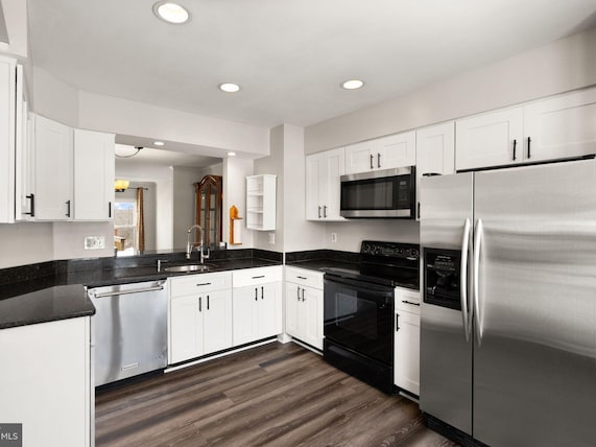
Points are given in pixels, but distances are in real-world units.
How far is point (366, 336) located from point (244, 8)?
2.50m

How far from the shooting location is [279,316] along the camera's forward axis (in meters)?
3.65

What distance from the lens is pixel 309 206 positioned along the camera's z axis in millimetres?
3830

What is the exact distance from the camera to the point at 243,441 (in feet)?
6.72

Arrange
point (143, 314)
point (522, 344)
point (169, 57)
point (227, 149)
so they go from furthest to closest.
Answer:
point (227, 149) → point (143, 314) → point (169, 57) → point (522, 344)

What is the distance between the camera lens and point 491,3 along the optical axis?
1.70 metres

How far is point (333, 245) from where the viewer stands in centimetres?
394

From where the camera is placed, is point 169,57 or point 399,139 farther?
point 399,139

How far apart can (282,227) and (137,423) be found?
2206 millimetres

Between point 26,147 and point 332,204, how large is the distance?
8.59 feet

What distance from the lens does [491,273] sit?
1.90 metres

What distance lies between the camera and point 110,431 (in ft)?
6.83

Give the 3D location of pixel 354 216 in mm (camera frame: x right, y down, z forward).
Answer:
(544, -66, 3228)

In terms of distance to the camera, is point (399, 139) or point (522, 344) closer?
point (522, 344)

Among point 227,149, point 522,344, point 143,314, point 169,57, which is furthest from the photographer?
point 227,149

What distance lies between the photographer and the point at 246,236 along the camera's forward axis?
4.15m

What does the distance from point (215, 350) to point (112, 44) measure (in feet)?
8.63

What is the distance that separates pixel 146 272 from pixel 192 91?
166cm

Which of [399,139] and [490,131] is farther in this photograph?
[399,139]

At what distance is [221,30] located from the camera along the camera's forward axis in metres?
1.88

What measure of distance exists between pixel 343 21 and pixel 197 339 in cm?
278

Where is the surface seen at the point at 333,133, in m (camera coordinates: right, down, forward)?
(0.37, -0.96, 3.53)

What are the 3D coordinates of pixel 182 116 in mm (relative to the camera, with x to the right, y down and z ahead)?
(-1167, -1075, 3256)
